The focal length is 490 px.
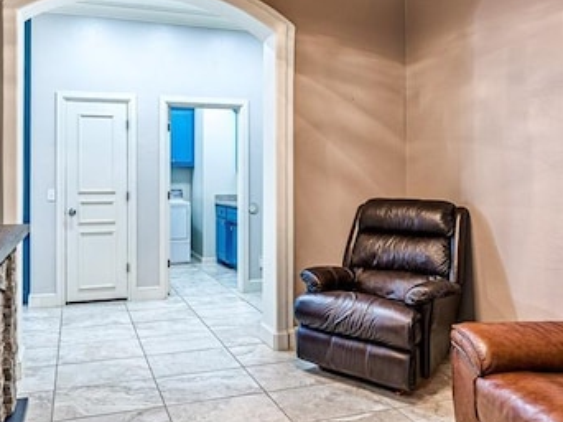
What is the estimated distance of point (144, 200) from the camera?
5.22 meters

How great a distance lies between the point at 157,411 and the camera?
2.76 m

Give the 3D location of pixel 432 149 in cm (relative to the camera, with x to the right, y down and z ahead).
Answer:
(116, -50, 400)

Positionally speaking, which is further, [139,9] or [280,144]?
[139,9]

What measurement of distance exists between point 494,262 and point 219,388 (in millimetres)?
1995

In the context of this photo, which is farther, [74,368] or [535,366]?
[74,368]

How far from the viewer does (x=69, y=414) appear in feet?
8.77

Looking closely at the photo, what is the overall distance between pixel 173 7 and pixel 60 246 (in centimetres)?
272

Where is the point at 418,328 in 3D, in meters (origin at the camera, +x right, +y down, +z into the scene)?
(0.77, 0.67, 2.99)

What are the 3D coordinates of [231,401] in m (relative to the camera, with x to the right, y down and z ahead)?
(-0.31, 1.11, 2.93)

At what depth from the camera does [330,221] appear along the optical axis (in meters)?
4.01

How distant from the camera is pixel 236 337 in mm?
4103

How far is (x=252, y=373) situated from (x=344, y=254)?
3.88ft

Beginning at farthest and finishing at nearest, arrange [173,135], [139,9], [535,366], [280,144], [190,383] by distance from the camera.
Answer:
[173,135]
[139,9]
[280,144]
[190,383]
[535,366]

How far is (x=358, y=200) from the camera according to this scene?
4.09 meters

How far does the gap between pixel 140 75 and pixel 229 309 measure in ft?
8.76

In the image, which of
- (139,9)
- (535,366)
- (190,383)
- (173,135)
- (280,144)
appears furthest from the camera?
(173,135)

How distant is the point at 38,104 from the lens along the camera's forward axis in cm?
465

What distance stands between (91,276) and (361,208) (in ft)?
9.61

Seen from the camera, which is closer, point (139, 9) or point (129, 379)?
point (129, 379)

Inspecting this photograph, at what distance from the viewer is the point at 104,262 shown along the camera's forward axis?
506 centimetres

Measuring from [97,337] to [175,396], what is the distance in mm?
1354

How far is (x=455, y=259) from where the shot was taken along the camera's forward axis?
11.4 feet
